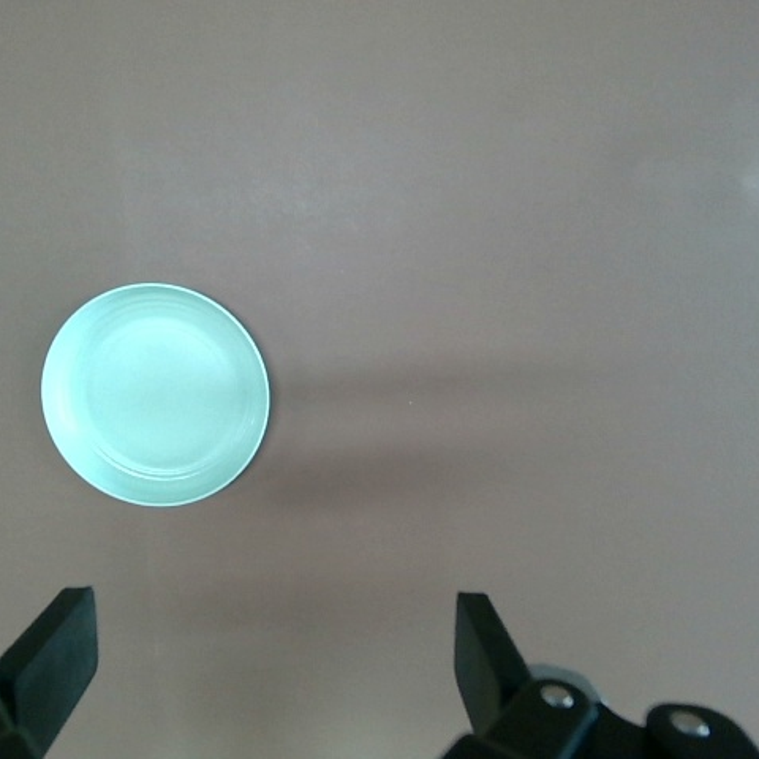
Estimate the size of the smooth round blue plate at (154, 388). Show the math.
Actual size ~ 19.9 cm
Opposite edges: (41, 394), (269, 394)
Size in the image = 269 - 41 = 228 px
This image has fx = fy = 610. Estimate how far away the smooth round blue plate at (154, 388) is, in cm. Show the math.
Depth = focal length * actual size / size in the image = 610 * 19.9 / 228 = 53.2 cm
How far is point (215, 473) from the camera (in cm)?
55.1
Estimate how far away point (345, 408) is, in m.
0.56
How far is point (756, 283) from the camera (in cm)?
54.0
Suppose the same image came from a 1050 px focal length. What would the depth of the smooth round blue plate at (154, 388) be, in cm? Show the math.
Depth = focal length * actual size / size in the image = 1050 * 19.9 / 228 = 91.6 cm
